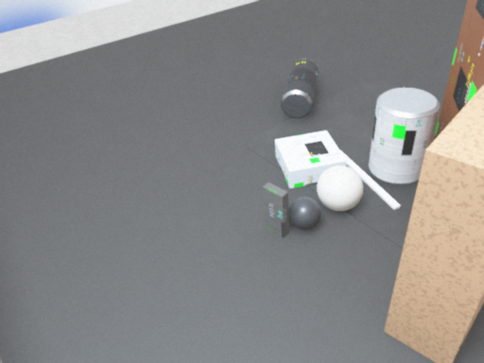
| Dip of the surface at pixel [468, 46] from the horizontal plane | 90 deg |
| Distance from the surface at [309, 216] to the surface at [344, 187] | 55mm |
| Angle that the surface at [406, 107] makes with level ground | 0 deg |
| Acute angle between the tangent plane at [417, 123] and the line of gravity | 0 deg |
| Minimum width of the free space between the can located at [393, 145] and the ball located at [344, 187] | 48mm |
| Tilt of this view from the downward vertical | 51 deg |
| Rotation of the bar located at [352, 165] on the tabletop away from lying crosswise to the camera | 68 deg |
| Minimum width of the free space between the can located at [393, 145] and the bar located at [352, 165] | 7mm |
